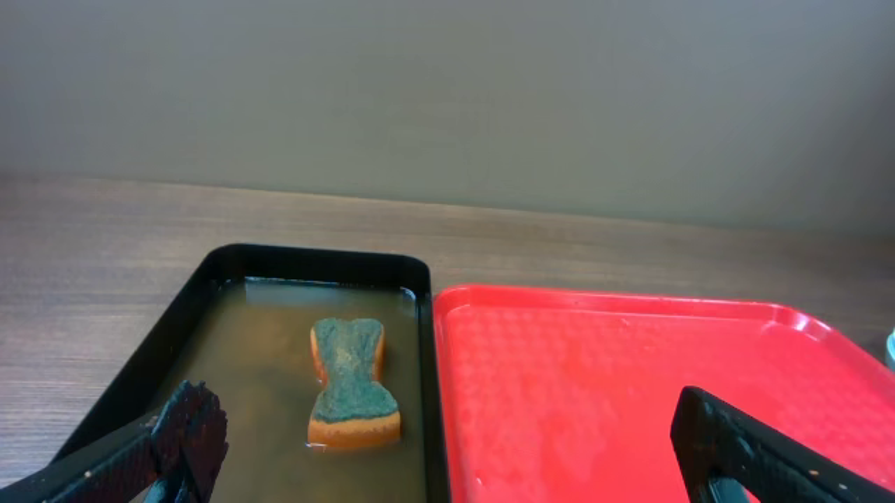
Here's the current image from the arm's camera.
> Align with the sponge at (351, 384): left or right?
Left, I think.
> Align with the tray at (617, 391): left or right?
Right, I think.
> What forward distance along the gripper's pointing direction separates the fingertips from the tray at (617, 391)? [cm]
19.5 cm in the pointing direction.
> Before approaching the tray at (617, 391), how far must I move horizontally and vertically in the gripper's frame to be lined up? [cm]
Move the gripper 13.0 cm right and 17.7 cm down.
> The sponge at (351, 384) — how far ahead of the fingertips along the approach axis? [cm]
Approx. 14.2 cm.
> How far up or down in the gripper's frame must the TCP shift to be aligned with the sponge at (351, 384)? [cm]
The gripper should go 12.2 cm down.
